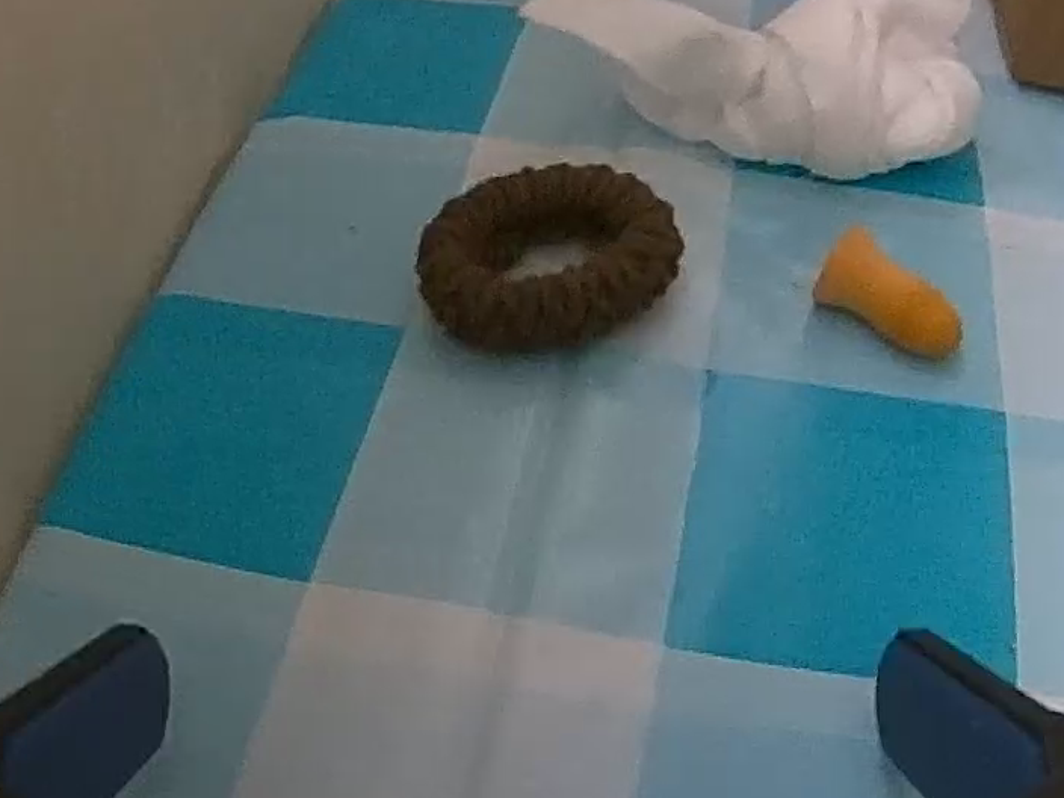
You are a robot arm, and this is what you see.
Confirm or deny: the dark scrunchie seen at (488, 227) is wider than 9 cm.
Nope.

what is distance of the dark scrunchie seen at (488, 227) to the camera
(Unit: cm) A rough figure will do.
20 cm.

